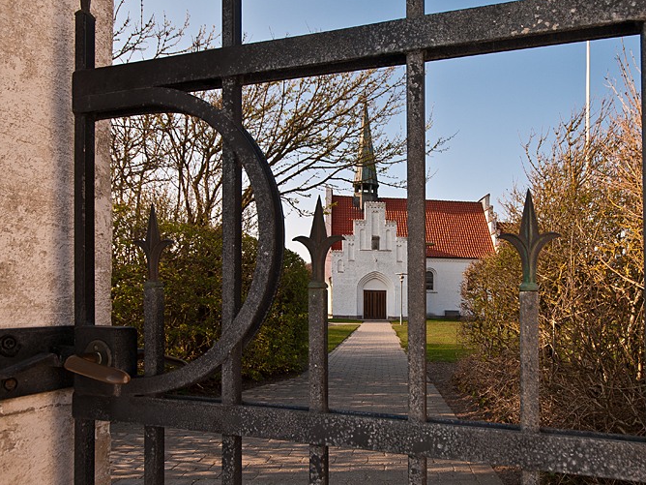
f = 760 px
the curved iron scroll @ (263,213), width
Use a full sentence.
To fit around the curved iron scroll @ (263,213), the fingers should spread 21.2 cm.
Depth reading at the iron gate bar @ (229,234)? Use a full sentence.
The camera's distance to the iron gate bar @ (229,234) comes out to 72.5 cm.
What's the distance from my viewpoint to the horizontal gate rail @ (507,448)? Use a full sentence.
The horizontal gate rail @ (507,448) has a depth from the camera of 64.2 cm.
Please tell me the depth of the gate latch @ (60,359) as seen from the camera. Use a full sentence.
From the lens, the gate latch @ (60,359) is about 77.0 cm away.
